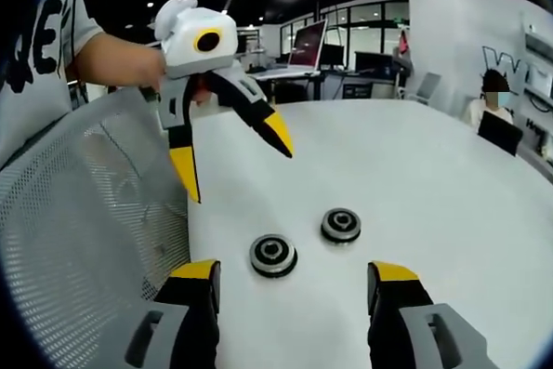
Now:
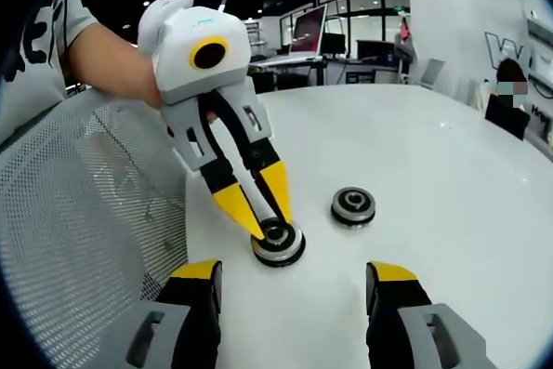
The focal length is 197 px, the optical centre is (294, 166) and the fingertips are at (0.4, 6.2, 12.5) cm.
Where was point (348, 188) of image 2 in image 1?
[337, 209]
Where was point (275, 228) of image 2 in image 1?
[271, 244]
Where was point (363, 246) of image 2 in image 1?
[350, 261]
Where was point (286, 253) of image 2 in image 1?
[280, 266]
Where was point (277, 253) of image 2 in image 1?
[272, 266]
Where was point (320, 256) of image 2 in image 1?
[311, 268]
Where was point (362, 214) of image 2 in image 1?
[348, 233]
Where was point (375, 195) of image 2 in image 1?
[360, 215]
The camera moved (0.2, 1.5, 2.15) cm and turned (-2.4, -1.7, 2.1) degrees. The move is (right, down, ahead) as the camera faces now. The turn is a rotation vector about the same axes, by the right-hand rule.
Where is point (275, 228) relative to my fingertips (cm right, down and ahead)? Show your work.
Same point in image 1: (271, 244)
Lens distortion: small
Without the rotation = (271, 244) rotated by (2.4, 1.7, -2.1) degrees = (280, 235)
Shift in y = 235 - 228 = 7 px, too small to triangulate
Estimated depth ≈ 15.5 cm
Right of the camera ≈ -1.5 cm
Down from the camera ≈ 5.1 cm
Offset = (right, down, depth) - fingertips = (-1.5, 5.1, 15.5) - (0.4, 6.2, 12.5) = (-1.9, -1.1, 3.0) cm
Between the fingers? no
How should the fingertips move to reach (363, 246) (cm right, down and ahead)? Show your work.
Same point in image 1: (350, 261)
Lens distortion: too large to triangulate
Estimated depth ≈ 15.6 cm
Right of the camera ≈ 6.2 cm
Down from the camera ≈ 7.1 cm
Offset = (right, down, depth) - fingertips = (6.2, 7.1, 15.6) - (0.4, 6.2, 12.5) = (5.8, 0.9, 3.1) cm
Between the fingers? no
